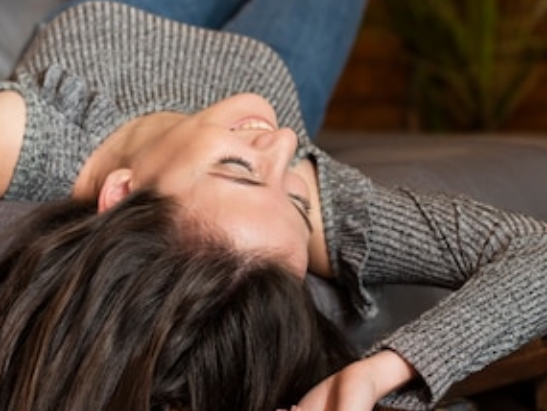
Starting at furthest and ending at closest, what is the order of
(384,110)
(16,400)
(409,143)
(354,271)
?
1. (384,110)
2. (409,143)
3. (354,271)
4. (16,400)

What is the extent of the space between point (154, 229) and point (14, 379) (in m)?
0.19

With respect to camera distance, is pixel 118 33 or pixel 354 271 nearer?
pixel 354 271

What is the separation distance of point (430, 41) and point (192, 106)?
2454mm

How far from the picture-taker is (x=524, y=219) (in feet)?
5.80

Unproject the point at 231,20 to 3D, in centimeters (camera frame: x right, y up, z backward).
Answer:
(-7, 32, -274)

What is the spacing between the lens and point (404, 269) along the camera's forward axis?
1.82 m

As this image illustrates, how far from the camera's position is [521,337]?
1.64 metres

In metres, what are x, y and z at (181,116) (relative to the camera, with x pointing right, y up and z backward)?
(-0.10, 0.10, -1.84)

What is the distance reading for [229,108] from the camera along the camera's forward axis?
5.61ft

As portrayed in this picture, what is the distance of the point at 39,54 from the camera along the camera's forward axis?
7.62 ft

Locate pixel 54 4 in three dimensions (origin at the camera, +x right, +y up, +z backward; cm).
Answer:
(-52, 48, -386)

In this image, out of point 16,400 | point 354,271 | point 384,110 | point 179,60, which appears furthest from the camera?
point 384,110

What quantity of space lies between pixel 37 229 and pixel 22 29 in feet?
6.83

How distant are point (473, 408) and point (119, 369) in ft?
2.10

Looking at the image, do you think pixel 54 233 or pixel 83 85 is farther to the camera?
pixel 83 85

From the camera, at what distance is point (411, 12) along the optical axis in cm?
446

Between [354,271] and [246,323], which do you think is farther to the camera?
[354,271]

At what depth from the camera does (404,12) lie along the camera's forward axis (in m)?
4.53

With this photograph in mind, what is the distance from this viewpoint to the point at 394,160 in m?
2.34

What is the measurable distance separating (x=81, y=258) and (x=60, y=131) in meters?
0.36

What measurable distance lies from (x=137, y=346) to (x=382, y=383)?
9.0 inches

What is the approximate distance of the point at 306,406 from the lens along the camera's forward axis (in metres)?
1.44
